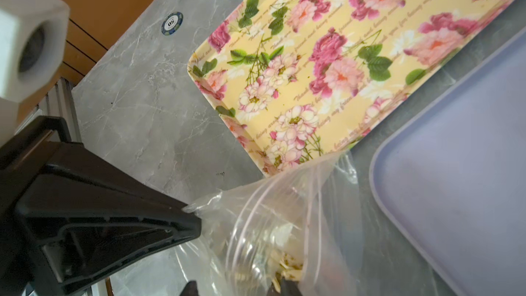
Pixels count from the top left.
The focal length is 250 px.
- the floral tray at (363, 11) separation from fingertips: 0.246 metres
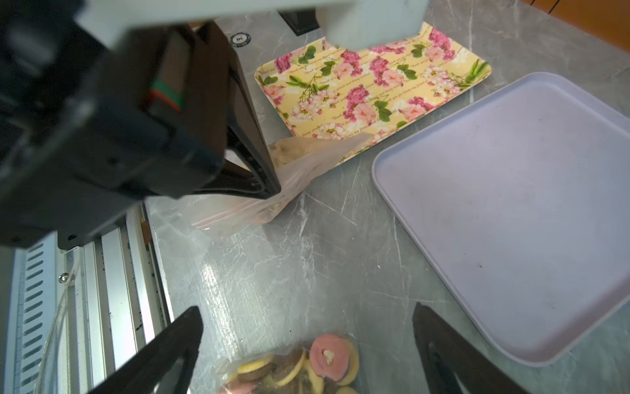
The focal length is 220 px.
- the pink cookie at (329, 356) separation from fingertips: 0.106 metres
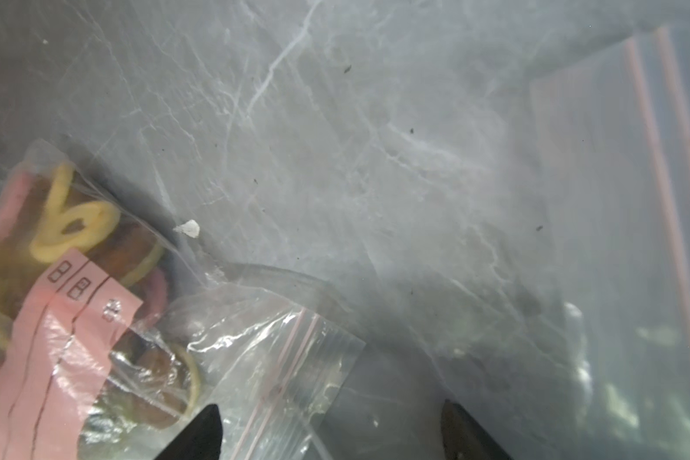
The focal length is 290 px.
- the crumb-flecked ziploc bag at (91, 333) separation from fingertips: 0.084 metres
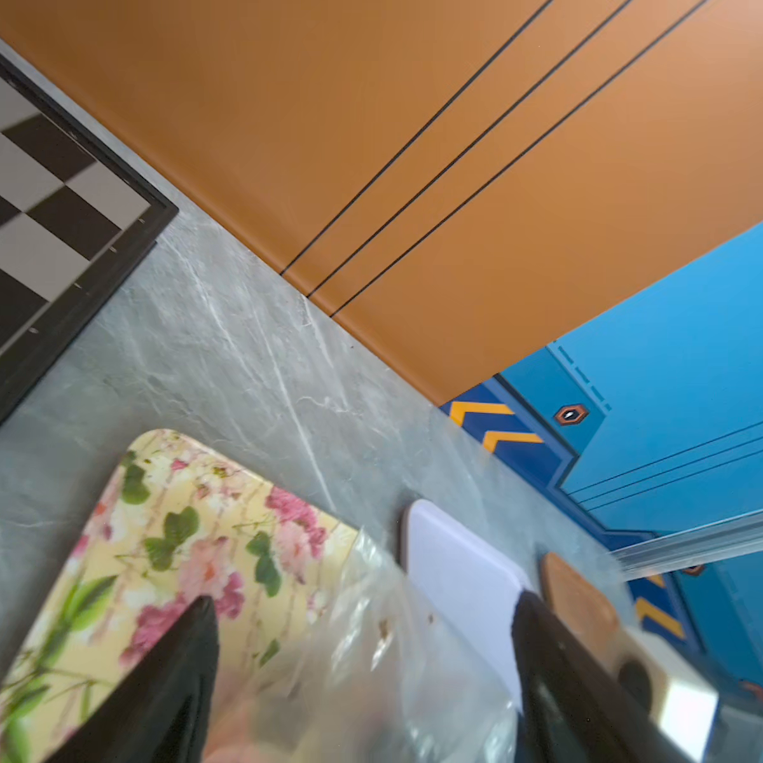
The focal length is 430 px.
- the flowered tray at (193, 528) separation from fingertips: 0.183 metres
